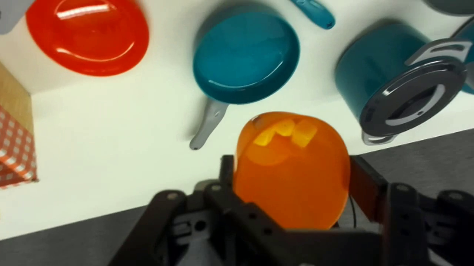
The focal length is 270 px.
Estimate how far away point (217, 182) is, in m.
0.125
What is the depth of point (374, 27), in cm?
31.3
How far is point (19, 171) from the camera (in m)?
0.231
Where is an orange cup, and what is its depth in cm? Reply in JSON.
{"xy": [294, 181], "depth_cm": 18.0}
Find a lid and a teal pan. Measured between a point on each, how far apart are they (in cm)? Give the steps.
Lid: at (413, 96), depth ≈ 28.6 cm
Teal pan: at (246, 59), depth ≈ 30.8 cm
Offset across the image ≈ 18.0 cm
Depth offset = 30.8 - 28.6 = 2.2 cm
Distance = sqrt(offset across the image^2 + depth offset^2) = sqrt(18.0^2 + 2.2^2) = 18.1 cm
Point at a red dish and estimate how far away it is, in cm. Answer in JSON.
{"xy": [89, 37], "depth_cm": 24.8}
